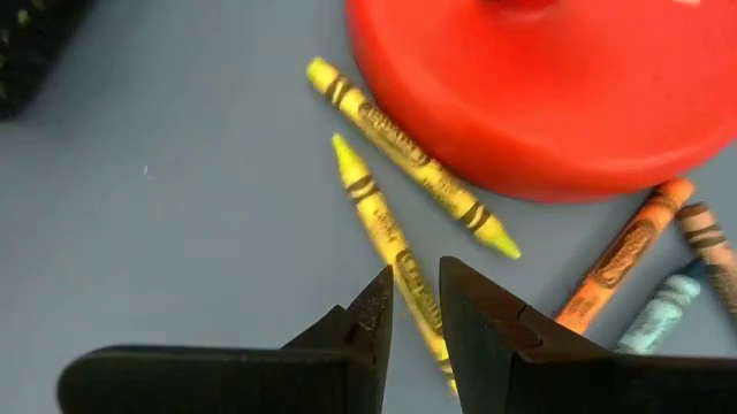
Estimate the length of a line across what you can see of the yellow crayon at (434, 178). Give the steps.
Real size ≈ 9.2 cm
Opposite edges: (310, 63), (518, 256)
Size in pixels = √((518 - 310)² + (256 - 63)²) = 284 px
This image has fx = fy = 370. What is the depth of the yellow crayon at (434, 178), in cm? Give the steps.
Depth = focal length · real size / size in pixels = 370 · 9.2 / 284 = 12.0 cm
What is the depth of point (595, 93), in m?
0.107
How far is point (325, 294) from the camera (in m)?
0.118
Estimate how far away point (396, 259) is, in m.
0.115
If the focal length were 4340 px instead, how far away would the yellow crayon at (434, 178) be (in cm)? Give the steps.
Depth = focal length · real size / size in pixels = 4340 · 9.2 / 284 = 140.6 cm
